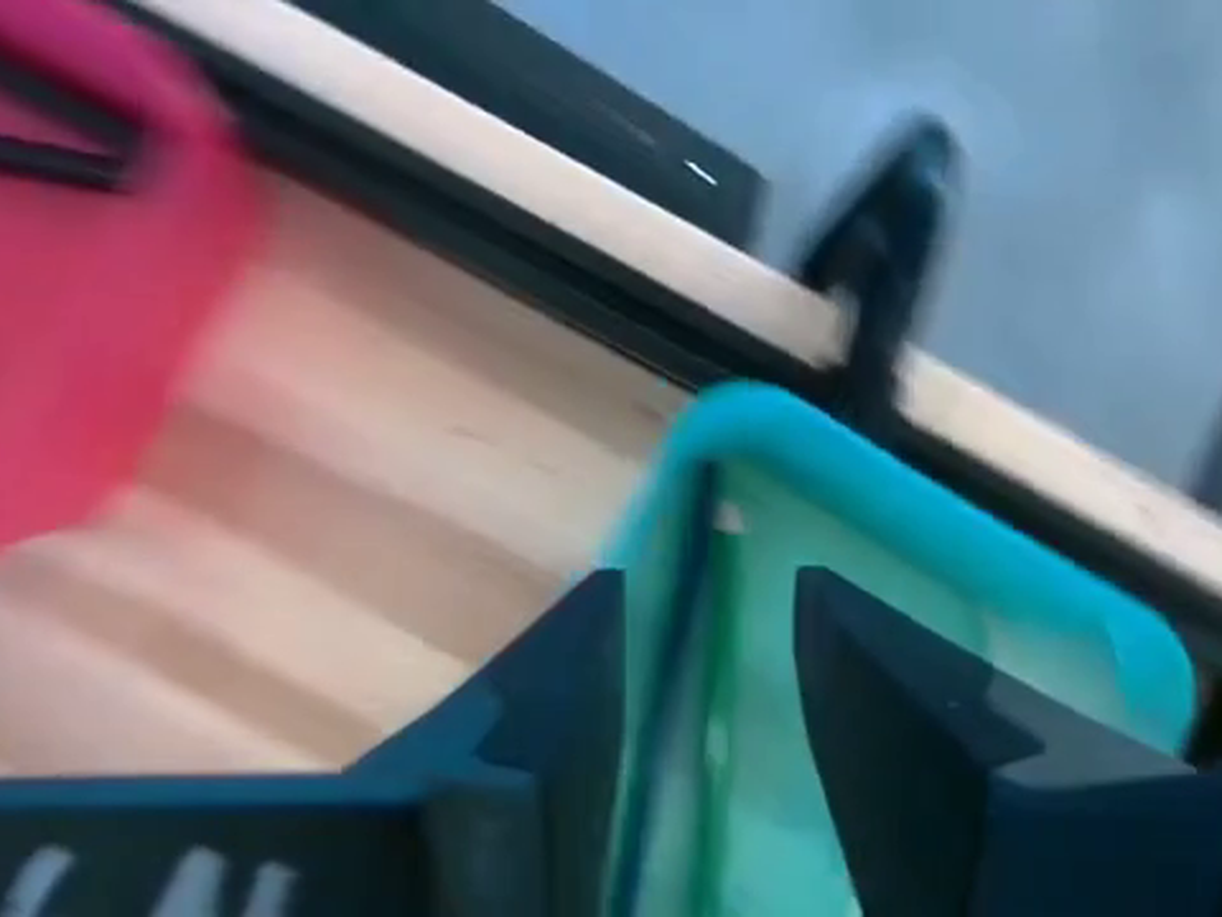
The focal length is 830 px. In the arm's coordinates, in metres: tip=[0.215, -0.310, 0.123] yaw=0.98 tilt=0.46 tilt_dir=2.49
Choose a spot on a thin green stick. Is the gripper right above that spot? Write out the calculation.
Thin green stick: at (724, 638)
Spot straight below the gripper: (671, 570)
Gap right in the image ≈ 0.015 m
Gap up in the image ≈ -0.019 m
Image right, in the arm's axes = (cos(yaw), sin(yaw)) = (cos(0.98), sin(0.98)) = (0.557, 0.830)
Image up, in the arm's axes = (-sin(yaw), cos(yaw)) = (-0.830, 0.557)
Move = gap right * image right + gap up * image up = 0.015 * (0.557, 0.830) + (-0.019) * (-0.830, 0.557) = (0.024, 0.002) m
Target = tip + move = (0.215, -0.310) + (0.024, 0.002) = (0.239, -0.308) m
Distance to move = sqrt(0.024^2 + 0.002^2) = 0.024 m
Lined up (within 0.02 m)? 0.024 >= 0.02, so no
